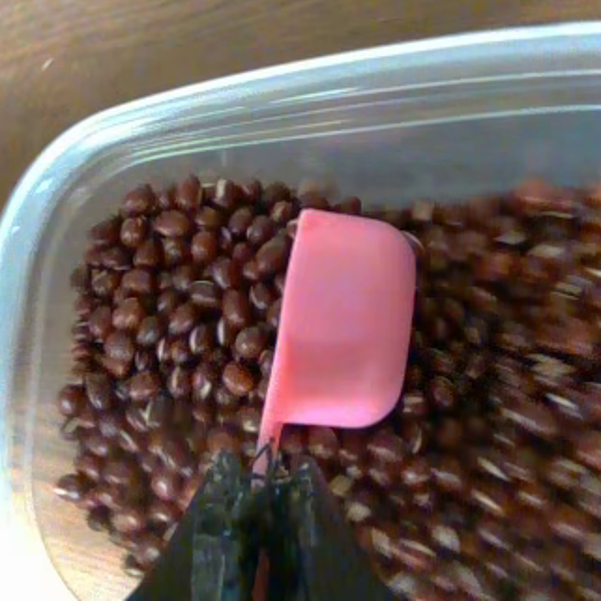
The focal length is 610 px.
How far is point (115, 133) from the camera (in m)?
0.127
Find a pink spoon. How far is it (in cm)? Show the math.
Pixel: (337, 377)
Opposite edges: (327, 425), (362, 218)
Size in pixels = √((362 − 327)² + (425 − 218)²) = 210 px
Actual size ≈ 3.8 cm
Depth = focal length × actual size / size in pixels = 610 × 3.8 / 210 = 11.0 cm
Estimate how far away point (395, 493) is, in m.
0.119
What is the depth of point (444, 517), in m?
0.115
